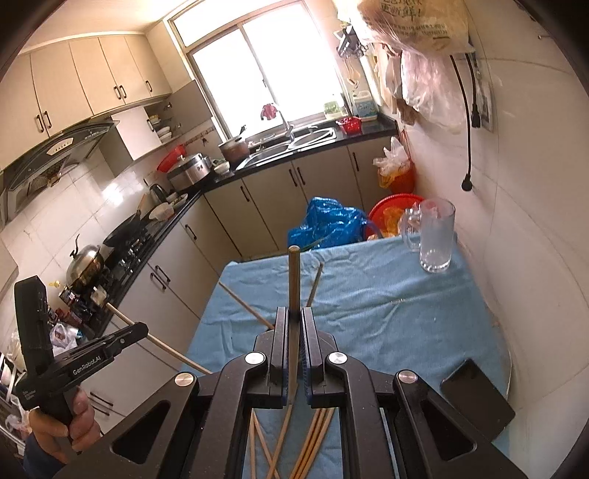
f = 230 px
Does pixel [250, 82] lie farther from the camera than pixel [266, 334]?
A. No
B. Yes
B.

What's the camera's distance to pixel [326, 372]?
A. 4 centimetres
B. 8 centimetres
B.

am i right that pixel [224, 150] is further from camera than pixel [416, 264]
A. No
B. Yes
B.

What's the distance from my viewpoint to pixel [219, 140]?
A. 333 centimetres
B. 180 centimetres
B.

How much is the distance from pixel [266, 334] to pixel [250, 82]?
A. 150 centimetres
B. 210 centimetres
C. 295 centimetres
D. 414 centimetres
B.

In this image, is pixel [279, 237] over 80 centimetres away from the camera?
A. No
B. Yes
B.

